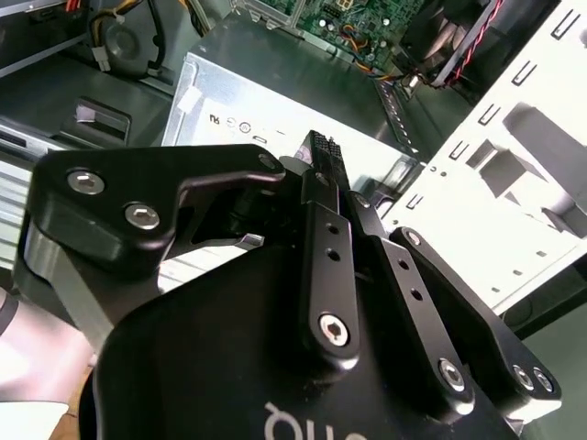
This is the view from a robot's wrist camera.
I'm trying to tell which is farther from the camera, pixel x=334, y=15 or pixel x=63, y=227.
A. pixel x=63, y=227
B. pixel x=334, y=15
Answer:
B. pixel x=334, y=15
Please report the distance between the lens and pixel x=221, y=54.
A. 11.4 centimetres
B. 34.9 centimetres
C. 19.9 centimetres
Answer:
C. 19.9 centimetres
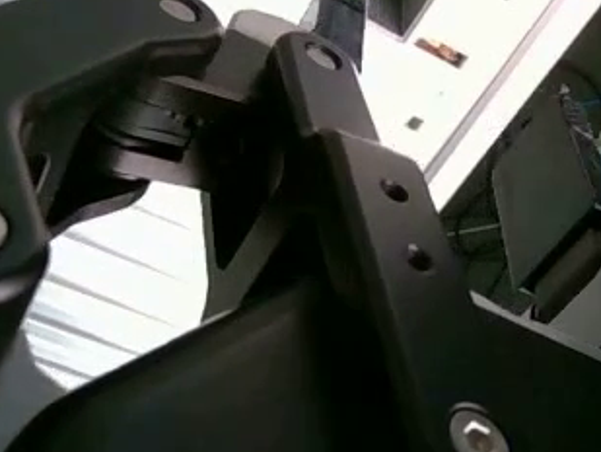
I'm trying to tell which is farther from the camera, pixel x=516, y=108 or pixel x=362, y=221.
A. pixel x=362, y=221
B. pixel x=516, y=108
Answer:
B. pixel x=516, y=108
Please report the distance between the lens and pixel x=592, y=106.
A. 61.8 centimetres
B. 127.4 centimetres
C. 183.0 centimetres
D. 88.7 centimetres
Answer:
B. 127.4 centimetres
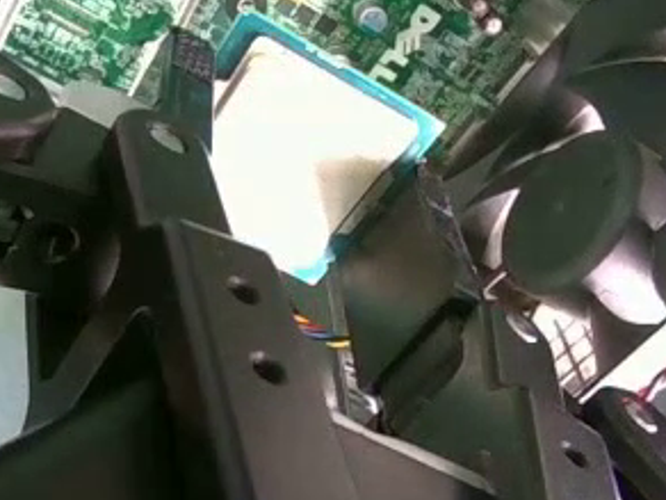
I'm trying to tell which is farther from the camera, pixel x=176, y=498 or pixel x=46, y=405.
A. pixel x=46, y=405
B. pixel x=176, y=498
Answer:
A. pixel x=46, y=405
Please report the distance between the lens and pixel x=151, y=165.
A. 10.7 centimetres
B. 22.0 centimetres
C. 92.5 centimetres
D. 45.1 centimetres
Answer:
A. 10.7 centimetres
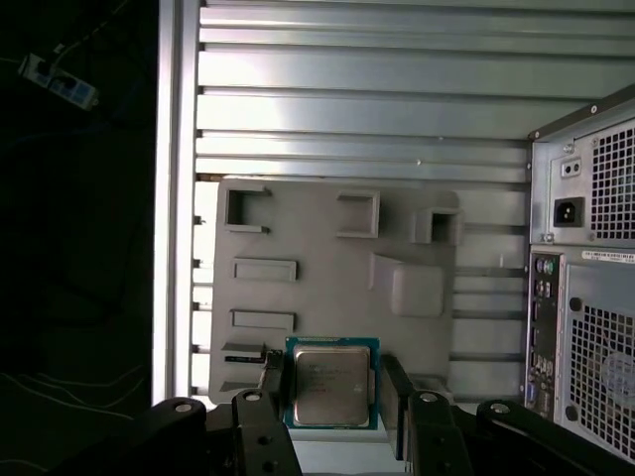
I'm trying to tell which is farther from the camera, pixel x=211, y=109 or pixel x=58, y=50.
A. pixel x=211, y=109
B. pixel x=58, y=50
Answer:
B. pixel x=58, y=50
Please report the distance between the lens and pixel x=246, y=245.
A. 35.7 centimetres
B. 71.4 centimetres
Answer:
A. 35.7 centimetres
